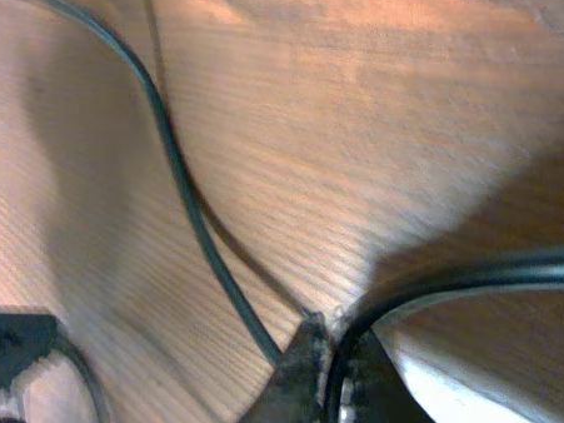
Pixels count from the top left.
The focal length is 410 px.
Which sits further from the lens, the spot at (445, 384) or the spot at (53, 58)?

The spot at (53, 58).

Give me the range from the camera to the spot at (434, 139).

0.094 m.

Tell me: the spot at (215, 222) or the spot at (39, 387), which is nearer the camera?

The spot at (215, 222).

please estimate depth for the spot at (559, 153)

0.078 m.

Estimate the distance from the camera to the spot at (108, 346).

0.196 m.

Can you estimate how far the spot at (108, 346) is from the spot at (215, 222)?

0.096 m.

